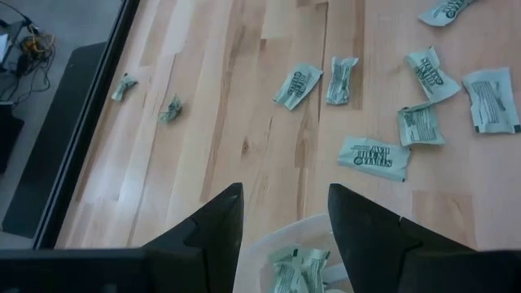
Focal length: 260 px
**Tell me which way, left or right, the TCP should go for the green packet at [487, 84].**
right

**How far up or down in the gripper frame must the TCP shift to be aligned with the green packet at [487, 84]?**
up: 30 millimetres

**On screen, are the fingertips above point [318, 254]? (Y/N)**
Y

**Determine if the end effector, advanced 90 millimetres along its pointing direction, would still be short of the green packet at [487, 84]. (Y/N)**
Y

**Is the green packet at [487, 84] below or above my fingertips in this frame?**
above

